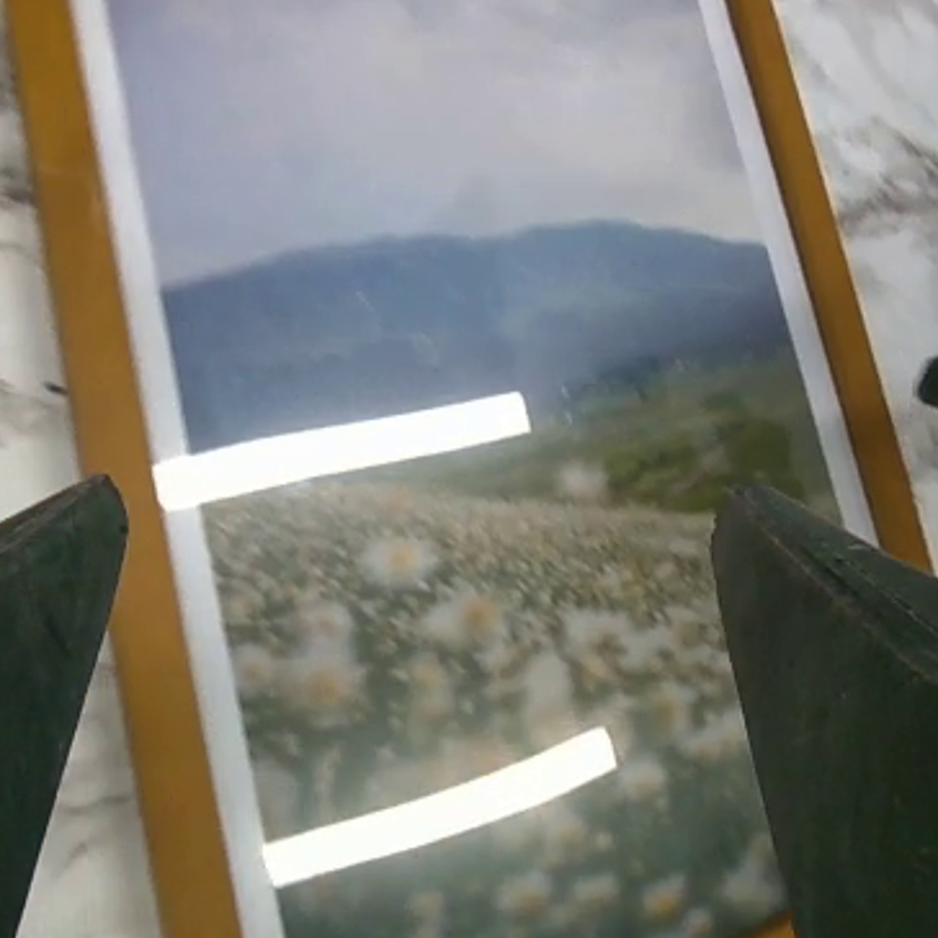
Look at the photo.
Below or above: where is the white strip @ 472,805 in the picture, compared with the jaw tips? below
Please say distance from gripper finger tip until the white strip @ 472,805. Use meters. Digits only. 0.218
